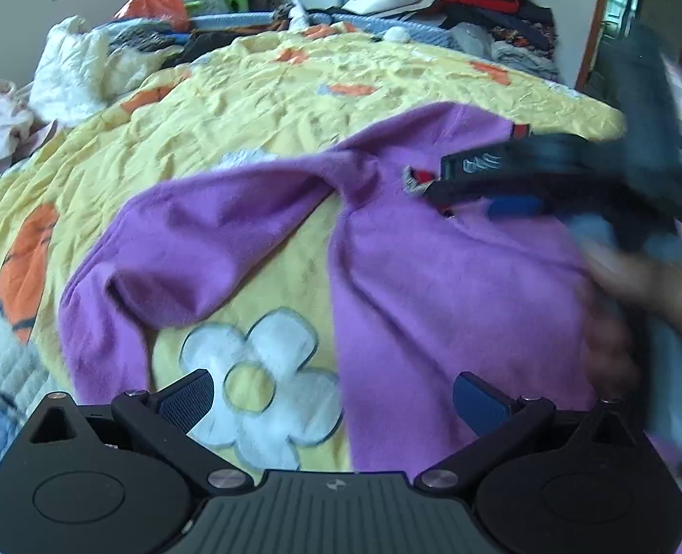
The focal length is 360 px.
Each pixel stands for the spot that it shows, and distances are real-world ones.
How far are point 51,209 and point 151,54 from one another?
0.466 metres

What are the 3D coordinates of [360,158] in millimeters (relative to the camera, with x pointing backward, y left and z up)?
(-293, -16, 99)

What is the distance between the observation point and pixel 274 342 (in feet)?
0.678

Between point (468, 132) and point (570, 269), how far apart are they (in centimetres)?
20.0

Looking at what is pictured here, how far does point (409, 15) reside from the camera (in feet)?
5.167

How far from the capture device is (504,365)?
191mm

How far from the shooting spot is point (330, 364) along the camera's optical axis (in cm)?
19.8

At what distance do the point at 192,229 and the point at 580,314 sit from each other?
281mm

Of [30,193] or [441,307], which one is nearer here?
[441,307]

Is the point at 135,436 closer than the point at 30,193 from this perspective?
Yes

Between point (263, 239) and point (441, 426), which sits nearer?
point (441, 426)

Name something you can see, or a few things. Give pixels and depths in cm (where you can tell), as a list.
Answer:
- small purple sweater (437, 293): 23.1 cm
- orange bag (150, 4): 99.1 cm
- doorway (629, 17)
- yellow flowered quilt (252, 108): 41.0 cm

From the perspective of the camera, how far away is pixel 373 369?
0.184 m

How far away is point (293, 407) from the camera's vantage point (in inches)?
7.20

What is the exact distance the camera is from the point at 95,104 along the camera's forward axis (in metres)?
0.494

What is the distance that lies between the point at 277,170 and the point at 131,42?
3.051 ft

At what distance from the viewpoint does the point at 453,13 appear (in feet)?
5.068

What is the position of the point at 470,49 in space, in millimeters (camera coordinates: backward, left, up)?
(-1628, -721, 1266)
